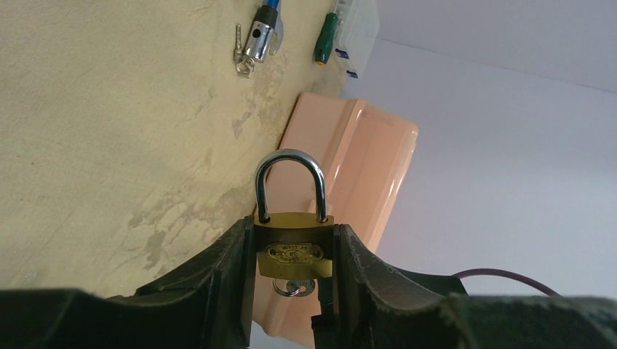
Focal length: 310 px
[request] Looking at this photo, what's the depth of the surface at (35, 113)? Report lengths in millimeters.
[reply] I'd say 192 mm.
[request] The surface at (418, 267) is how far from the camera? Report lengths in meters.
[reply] I'd say 0.705 m.
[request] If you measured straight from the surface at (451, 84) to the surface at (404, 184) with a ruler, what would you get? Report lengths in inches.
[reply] Approximately 11.1 in.
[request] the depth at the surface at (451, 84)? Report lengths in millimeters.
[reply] Roughly 781 mm.
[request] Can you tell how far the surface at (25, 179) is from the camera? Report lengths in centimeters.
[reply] 20.0 cm from the camera.
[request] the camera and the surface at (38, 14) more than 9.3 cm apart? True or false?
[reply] true
